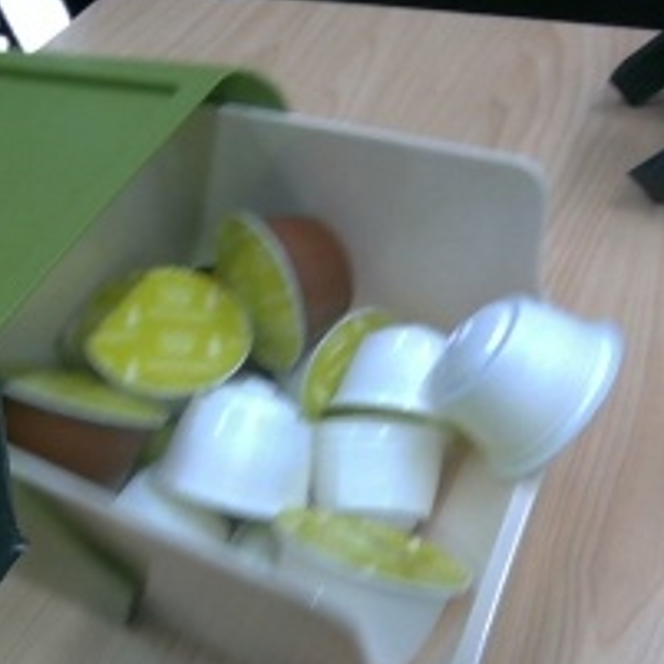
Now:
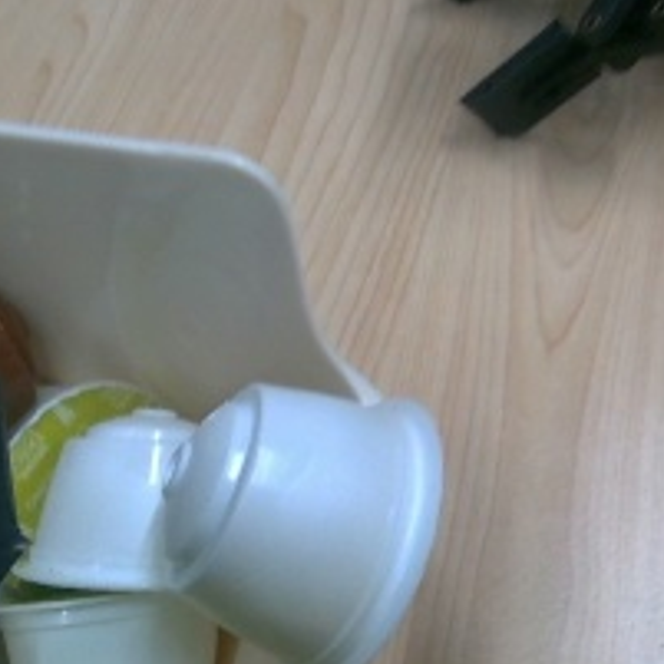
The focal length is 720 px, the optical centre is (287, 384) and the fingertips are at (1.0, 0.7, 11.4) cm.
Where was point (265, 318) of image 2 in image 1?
[510, 269]
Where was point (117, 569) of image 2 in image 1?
[402, 400]
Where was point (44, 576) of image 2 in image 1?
[353, 402]
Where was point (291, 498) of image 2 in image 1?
[528, 359]
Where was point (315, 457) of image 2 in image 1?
[547, 339]
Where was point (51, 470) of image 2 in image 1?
[352, 351]
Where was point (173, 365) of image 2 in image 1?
[430, 296]
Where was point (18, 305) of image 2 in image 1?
[346, 249]
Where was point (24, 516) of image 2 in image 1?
[326, 382]
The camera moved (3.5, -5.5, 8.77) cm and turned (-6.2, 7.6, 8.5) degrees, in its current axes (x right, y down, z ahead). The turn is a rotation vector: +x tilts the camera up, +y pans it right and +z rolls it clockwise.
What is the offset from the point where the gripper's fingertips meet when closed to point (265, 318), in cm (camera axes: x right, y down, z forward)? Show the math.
Same point in image 1: (510, 269)
Lens distortion: small
Corrected for the turn = (510, 269) rotated by (6.2, -7.6, -8.5) degrees = (389, 167)
Shift in y = 167 − 318 = -151 px
Pixels from centre = 167 − 384 = -217 px
Depth = (focal length × move down − pixels from centre × move ahead) ÷ shift = (720 × (-5.5) − (-217) × 8.77) ÷ (-151) = (-3960 − (-1903.09)) ÷ (-151) = -2056.91 ÷ (-151) = 13.6 cm
Right of the camera = (x − centre x) × depth ÷ focal length = (265 − 287) × 13.6 ÷ 720 = -0.4 cm
Down from the camera = (y − centre y) × depth ÷ focal length = (318 − 384) × 13.6 ÷ 720 = -1.2 cm
From the fingertips = (right, down, depth) − fingertips = (-0.4, -1.2, 13.6) − (1.0, 0.7, 11.4) = (-1.4, -1.9, 2.2) cm
Between the fingers? no
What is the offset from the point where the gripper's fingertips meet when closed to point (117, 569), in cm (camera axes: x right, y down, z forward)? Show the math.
Same point in image 1: (402, 400)
Lens distortion: small
Corrected for the turn = (402, 400) rotated by (6.2, -7.6, -8.5) degrees = (301, 312)
Shift in y = 312 − 569 = -257 px
Pixels from centre = 312 − 384 = -72 px
Depth = (focal length × move down − pixels from centre × move ahead) ÷ shift = (720 × (-5.5) − (-72) × 8.77) ÷ (-257) = (-3960 − (-631.44)) ÷ (-257) = -3328.56 ÷ (-257) = 13.0 cm
Right of the camera = (x − centre x) × depth ÷ focal length = (117 − 287) × 13.0 ÷ 720 = -3.1 cm
Down from the camera = (y − centre y) × depth ÷ focal length = (569 − 384) × 13.0 ÷ 720 = 3.3 cm
From the fingertips = (right, down, depth) − fingertips = (-3.1, 3.3, 13.0) − (1.0, 0.7, 11.4) = (-4.1, 2.6, 1.6) cm
Between the fingers? no
